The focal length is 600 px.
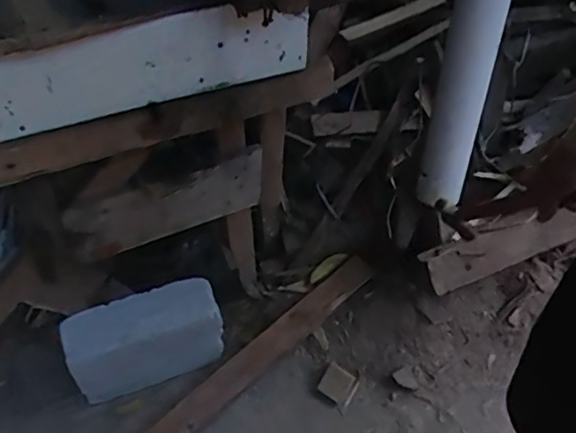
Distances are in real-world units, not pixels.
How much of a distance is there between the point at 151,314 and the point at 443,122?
24.89 inches

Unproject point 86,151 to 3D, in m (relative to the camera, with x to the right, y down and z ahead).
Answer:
(-0.278, -0.089, 0.814)

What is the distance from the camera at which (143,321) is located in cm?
105.5

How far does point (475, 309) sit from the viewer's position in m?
1.25

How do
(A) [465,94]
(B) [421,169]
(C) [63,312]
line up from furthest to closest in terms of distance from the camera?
(C) [63,312], (B) [421,169], (A) [465,94]

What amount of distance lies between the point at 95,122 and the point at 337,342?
2.292ft

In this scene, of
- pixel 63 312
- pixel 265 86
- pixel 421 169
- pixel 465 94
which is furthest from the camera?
pixel 63 312

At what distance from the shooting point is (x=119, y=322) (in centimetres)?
106.8

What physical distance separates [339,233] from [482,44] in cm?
48.3

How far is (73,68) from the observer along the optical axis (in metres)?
0.74

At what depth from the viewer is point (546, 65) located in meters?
1.37

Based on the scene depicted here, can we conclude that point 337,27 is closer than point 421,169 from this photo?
No

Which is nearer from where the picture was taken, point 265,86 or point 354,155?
point 265,86

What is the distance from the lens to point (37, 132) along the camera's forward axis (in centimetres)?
79.0

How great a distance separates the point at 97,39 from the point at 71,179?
0.24m

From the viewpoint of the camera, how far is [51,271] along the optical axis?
41.23 inches

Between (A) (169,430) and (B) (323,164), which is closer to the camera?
(A) (169,430)

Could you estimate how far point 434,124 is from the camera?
1109 mm

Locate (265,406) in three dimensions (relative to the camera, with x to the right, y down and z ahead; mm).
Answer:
(-46, 377, 1185)

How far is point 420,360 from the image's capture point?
124.1 centimetres

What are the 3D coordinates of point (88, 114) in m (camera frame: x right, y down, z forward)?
(-0.273, -0.140, 0.809)

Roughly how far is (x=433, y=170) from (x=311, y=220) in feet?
0.90

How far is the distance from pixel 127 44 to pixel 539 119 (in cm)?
86.8
